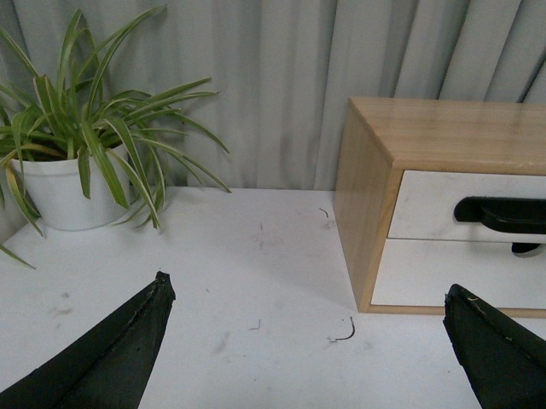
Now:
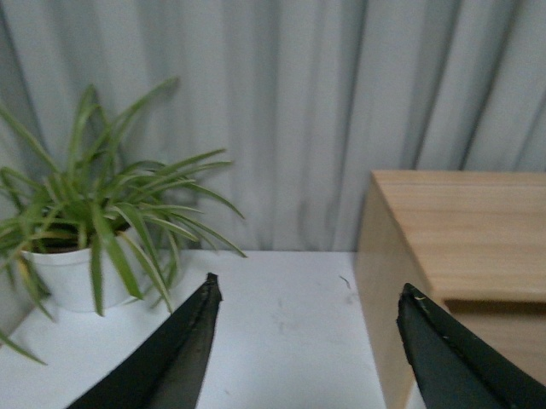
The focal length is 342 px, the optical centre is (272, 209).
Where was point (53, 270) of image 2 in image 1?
[41, 181]
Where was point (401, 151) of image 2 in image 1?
[378, 82]
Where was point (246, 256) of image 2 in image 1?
[230, 191]
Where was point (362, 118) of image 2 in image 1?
[341, 46]
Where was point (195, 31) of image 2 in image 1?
out of view
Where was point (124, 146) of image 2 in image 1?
[113, 74]
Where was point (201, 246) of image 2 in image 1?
[187, 181]
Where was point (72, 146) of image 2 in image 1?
[62, 67]
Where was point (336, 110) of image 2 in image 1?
[317, 40]
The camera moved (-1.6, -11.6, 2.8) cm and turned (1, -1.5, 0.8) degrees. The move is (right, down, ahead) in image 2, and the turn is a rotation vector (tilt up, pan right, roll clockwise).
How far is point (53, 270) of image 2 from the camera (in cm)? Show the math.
Match in image 1: (41, 181)
Lens distortion: small
Without the rotation = (41, 181) rotated by (-1, 1.5, -0.8) degrees = (54, 191)
Parallax in y = 191 − 270 = -79 px
Pixels from centre = 191 − 209 = -18 px
Depth = (focal length × move down − pixels from centre × move ahead) / parallax = (342 × (-11.6) − (-18) × 2.8) / (-79) = (-3967.2 − (-50.4)) / (-79) = -3916.8 / (-79) = 49.6 cm
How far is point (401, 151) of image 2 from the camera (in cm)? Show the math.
Match in image 1: (378, 82)
Lens distortion: small
Without the rotation = (378, 82) rotated by (-1, 1.5, -0.8) degrees = (385, 86)
Parallax in y = 86 − 151 = -65 px
Pixels from centre = 86 − 209 = -123 px
Depth = (focal length × move down − pixels from centre × move ahead) / parallax = (342 × (-11.6) − (-123) × 2.8) / (-65) = (-3967.2 − (-344.4)) / (-65) = -3622.8 / (-65) = 55.7 cm
